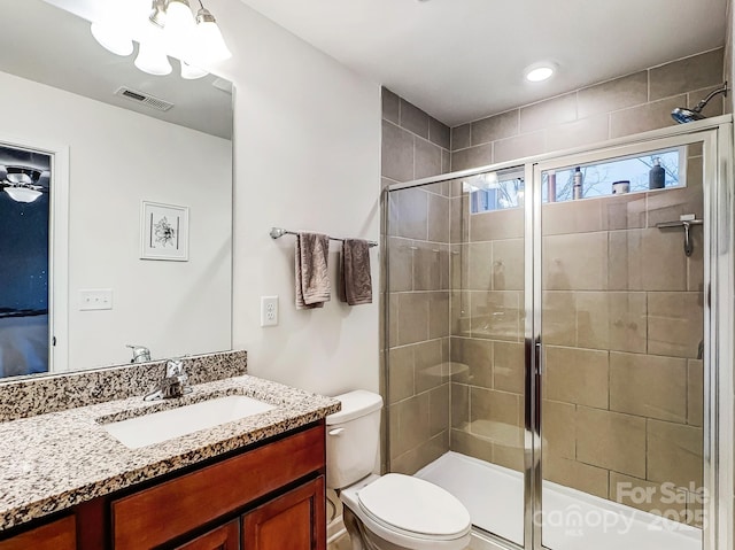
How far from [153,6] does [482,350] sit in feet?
7.52

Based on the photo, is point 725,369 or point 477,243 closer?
point 725,369

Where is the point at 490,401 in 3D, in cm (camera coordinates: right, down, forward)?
(77, 79, 250)

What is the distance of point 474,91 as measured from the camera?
2369 millimetres

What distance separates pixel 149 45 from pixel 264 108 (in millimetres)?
456

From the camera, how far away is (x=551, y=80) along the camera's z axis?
2.24 m

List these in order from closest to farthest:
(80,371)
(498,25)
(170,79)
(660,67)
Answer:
(80,371) < (170,79) < (498,25) < (660,67)

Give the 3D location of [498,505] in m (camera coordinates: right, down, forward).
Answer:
(0.71, 1.25, 2.18)

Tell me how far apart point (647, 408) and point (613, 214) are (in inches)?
39.9

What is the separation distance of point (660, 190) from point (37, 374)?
2.54 m

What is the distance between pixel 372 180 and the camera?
88.7 inches

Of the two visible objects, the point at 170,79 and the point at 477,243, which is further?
the point at 477,243

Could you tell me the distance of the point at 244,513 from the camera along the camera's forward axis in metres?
1.03

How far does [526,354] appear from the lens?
1.97 metres

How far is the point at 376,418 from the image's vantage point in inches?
72.9

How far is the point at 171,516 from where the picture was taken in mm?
887

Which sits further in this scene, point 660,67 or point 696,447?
point 660,67

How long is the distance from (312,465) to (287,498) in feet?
0.37

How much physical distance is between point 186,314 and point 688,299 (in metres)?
2.11

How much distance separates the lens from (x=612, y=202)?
210 centimetres

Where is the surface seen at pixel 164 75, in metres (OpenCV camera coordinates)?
(-0.73, -0.72, 1.44)

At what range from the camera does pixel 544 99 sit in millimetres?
2461

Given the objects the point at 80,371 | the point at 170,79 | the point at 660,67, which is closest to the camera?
the point at 80,371
